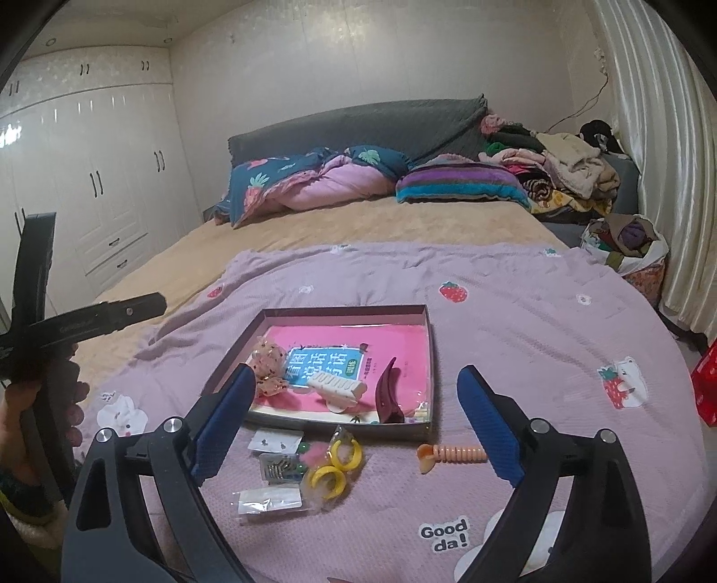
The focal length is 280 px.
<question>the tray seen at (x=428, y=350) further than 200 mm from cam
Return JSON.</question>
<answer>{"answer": true}</answer>
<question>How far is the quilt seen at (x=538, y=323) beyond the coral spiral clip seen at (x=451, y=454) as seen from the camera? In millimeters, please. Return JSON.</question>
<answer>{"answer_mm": 143}</answer>
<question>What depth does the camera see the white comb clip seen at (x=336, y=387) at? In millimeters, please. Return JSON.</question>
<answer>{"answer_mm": 312}</answer>
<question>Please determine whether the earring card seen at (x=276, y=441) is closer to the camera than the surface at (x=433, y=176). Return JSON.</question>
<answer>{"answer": true}</answer>
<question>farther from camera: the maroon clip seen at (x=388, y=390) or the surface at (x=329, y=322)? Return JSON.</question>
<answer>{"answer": "surface at (x=329, y=322)"}</answer>
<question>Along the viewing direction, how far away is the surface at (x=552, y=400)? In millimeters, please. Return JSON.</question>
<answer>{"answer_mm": 263}</answer>
